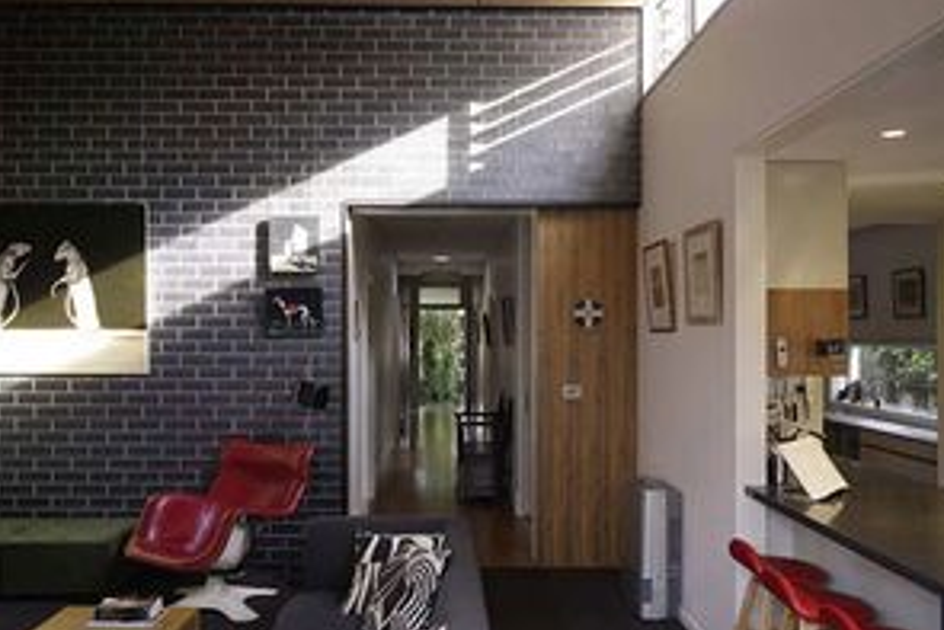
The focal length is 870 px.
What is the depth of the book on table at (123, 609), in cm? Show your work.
Endpoints: (93, 610), (164, 611)
Actual size ≈ 27.9 cm
Size in pixels = √((164 - 93)² + (611 - 610)²) = 71 px
Depth = focal length × actual size / size in pixels = 870 × 27.9 / 71 = 341.9 cm
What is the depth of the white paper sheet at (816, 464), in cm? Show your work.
Endpoints: (793, 439), (830, 498)
Actual size ≈ 28.1 cm
Size in pixels = √((830 - 793)² + (498 - 439)²) = 70 px
Depth = focal length × actual size / size in pixels = 870 × 28.1 / 70 = 349.2 cm
